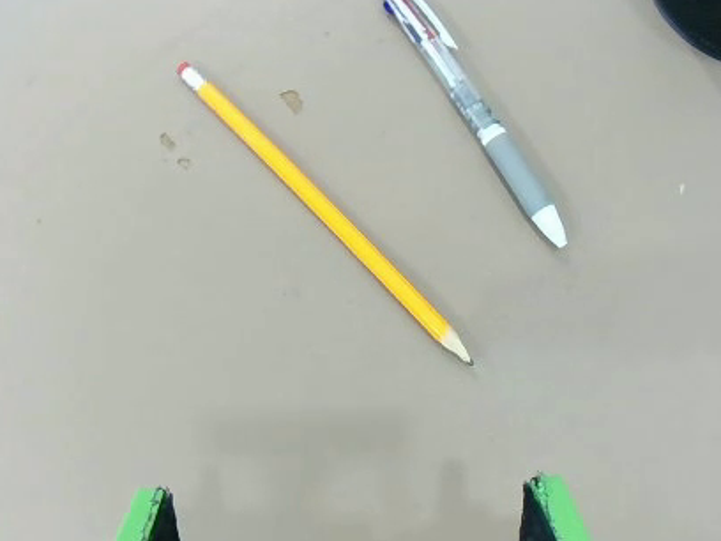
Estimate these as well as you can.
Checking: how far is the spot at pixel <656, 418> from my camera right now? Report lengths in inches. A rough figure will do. Looks like 9in.
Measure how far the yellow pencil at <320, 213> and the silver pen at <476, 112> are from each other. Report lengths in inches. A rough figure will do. That's roughly 3in.
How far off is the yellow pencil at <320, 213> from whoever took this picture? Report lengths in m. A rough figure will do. About 0.26m.
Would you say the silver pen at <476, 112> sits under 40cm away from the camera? Yes.
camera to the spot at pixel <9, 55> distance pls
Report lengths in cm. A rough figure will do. Approximately 30cm.
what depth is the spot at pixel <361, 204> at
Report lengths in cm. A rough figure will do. Depth: 26cm.
